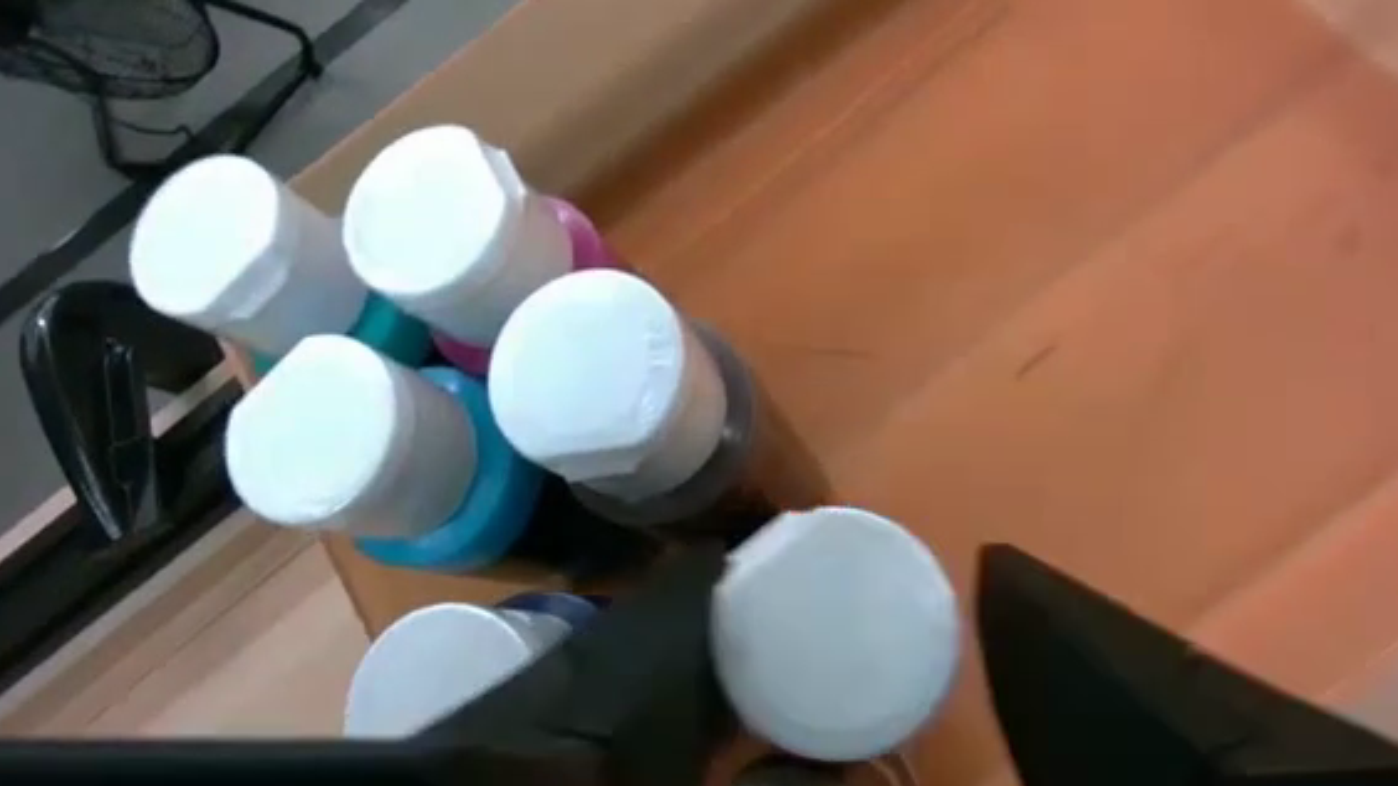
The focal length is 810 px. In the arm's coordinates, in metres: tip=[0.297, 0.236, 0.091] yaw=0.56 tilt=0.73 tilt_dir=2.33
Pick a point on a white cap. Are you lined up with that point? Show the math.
White cap: at (834, 616)
Where the gripper would land if it went straight down: (850, 594)
Gap right in the picture ≈ -0.001 m
Gap up in the picture ≈ -0.007 m
Picture right, in the arm's axes = (cos(yaw), sin(yaw)) = (cos(0.56), sin(0.56)) = (0.847, 0.531)
Picture up, in the arm's axes = (-sin(yaw), cos(yaw)) = (-0.531, 0.847)
Move = gap right · picture right + gap up · picture up = -0.001 · (0.847, 0.531) + (-0.007) · (-0.531, 0.847) = (0.003, -0.006) m
Target = tip + move = (0.297, 0.236) + (0.003, -0.006) = (0.300, 0.230) m
Length of the move = √(0.003² + (-0.006)²) = 0.007 m
Lined up (within 0.02 m)? 0.007 < 0.02, so yes
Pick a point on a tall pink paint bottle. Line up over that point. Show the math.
Tall pink paint bottle: at (459, 239)
Where the gripper would land if it went straight down: (850, 594)
Gap right in the picture ≈ -0.050 m
Gap up in the picture ≈ 0.046 m
Picture right, in the arm's axes = (cos(yaw), sin(yaw)) = (cos(0.56), sin(0.56)) = (0.847, 0.531)
Picture up, in the arm's axes = (-sin(yaw), cos(yaw)) = (-0.531, 0.847)
Move = gap right · picture right + gap up · picture up = -0.050 · (0.847, 0.531) + 0.046 · (-0.531, 0.847) = (-0.067, 0.012) m
Target = tip + move = (0.297, 0.236) + (-0.067, 0.012) = (0.230, 0.248) m
Length of the move = √((-0.067)² + 0.012²) = 0.068 m
Already lined up (within 0.02 m)? 0.068 ≥ 0.02, so no
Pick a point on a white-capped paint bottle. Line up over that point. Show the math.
White-capped paint bottle: at (244, 273)
Where the gripper would land if it went straight down: (850, 594)
Gap right in the picture ≈ -0.086 m
Gap up in the picture ≈ 0.046 m
Picture right, in the arm's axes = (cos(yaw), sin(yaw)) = (cos(0.56), sin(0.56)) = (0.847, 0.531)
Picture up, in the arm's axes = (-sin(yaw), cos(yaw)) = (-0.531, 0.847)
Move = gap right · picture right + gap up · picture up = -0.086 · (0.847, 0.531) + 0.046 · (-0.531, 0.847) = (-0.097, -0.007) m
Target = tip + move = (0.297, 0.236) + (-0.097, -0.007) = (0.200, 0.229) m
Length of the move = √((-0.097)² + (-0.007)²) = 0.097 m
Already lined up (within 0.02 m)? 0.097 ≥ 0.02, so no
